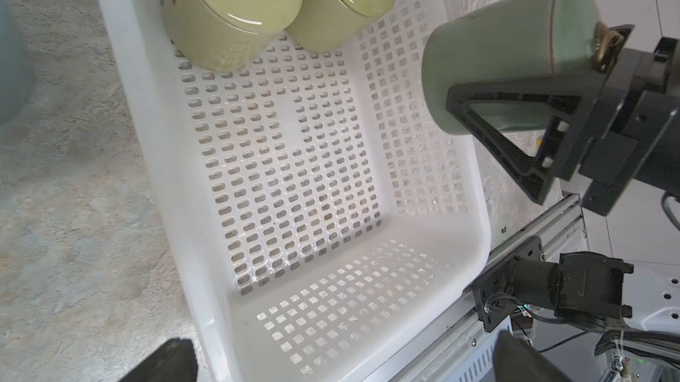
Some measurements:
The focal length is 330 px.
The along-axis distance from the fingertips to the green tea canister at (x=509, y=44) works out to 14.0 cm.
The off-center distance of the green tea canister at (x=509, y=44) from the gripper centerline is 9.6 cm right.
